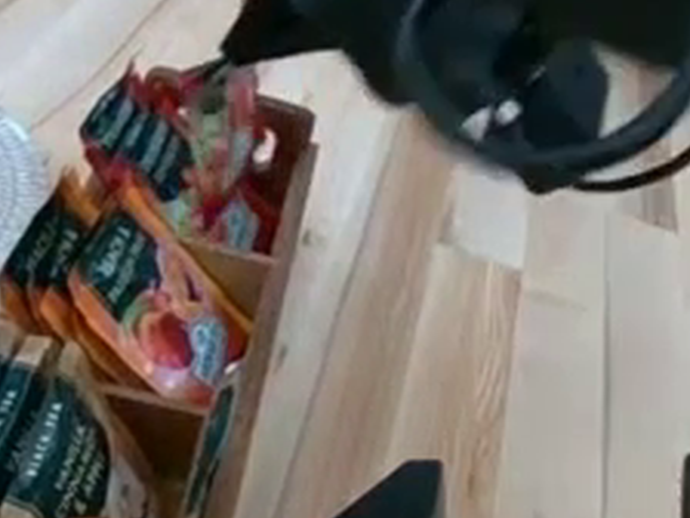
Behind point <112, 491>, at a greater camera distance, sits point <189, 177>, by 0.114 m.
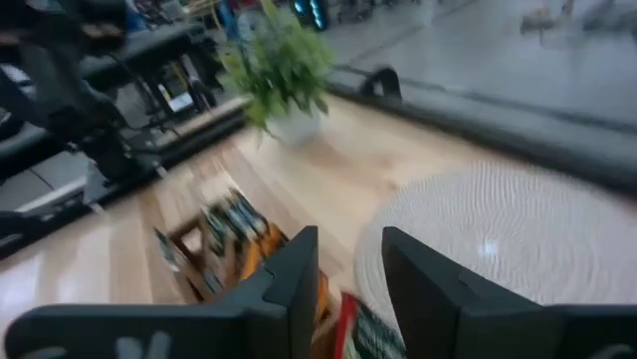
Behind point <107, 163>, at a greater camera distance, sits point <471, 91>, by 1.590 m.
